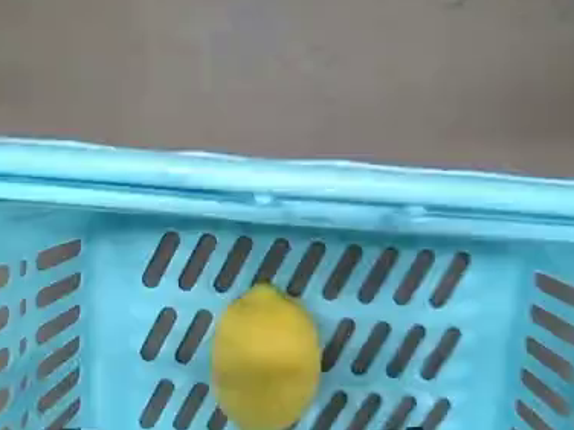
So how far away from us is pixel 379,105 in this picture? ~34.6 centimeters
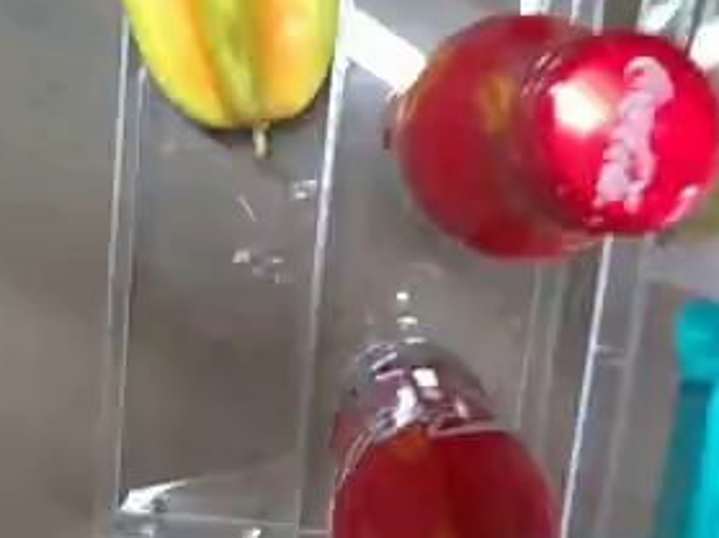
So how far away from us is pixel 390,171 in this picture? ~39.4 centimeters
